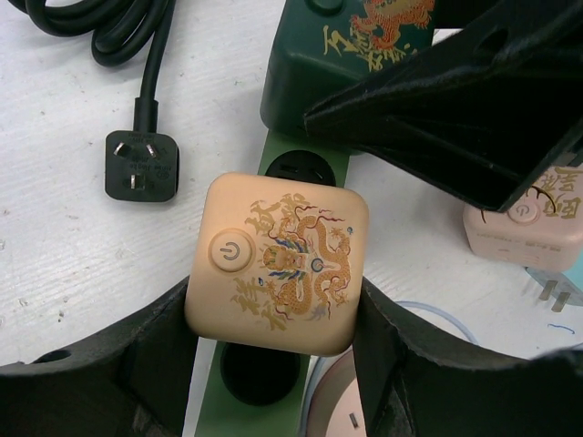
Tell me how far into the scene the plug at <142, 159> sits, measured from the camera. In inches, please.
It's roughly 6.7 inches from the lens.
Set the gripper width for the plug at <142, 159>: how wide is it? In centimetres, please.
Close to 3.4 centimetres.
